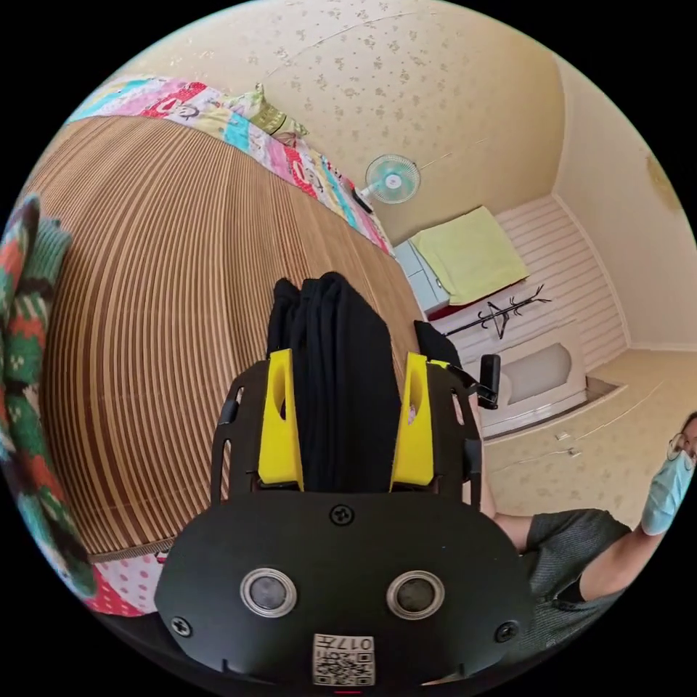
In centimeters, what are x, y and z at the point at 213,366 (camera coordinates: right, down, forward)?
(-20.6, 1.4, 26.8)

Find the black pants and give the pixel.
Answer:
(337, 377)

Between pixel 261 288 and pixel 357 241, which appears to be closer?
pixel 261 288

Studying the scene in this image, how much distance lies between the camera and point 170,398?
20.1 cm

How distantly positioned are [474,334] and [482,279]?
83.0 centimetres

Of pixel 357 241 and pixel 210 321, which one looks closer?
pixel 210 321

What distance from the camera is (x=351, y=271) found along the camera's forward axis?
830 mm

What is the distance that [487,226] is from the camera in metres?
2.122

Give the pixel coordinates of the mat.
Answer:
[160,305]

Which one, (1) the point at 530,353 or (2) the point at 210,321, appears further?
(1) the point at 530,353

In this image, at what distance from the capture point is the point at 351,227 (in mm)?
1089

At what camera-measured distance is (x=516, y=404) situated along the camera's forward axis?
2.370 meters

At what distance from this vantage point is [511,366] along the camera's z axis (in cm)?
239.4

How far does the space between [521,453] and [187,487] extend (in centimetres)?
221.0

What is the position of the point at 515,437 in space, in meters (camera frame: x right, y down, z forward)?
(1.752, 0.853, 1.647)

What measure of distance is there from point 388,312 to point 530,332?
8.699 ft

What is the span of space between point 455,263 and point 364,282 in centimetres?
220.8

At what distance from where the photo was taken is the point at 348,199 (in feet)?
4.397

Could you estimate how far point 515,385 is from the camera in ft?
7.787
